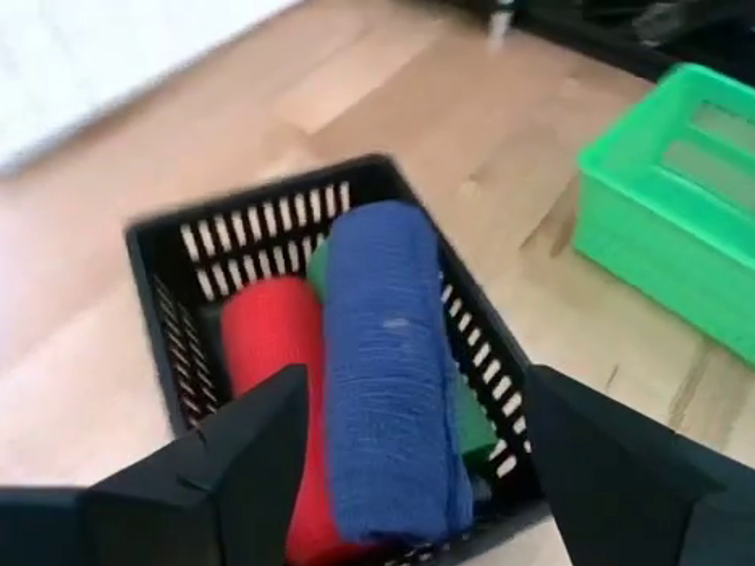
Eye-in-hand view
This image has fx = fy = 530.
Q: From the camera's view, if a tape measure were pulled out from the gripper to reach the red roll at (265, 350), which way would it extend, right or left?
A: left
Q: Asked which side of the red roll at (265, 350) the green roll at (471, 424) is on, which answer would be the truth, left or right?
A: right
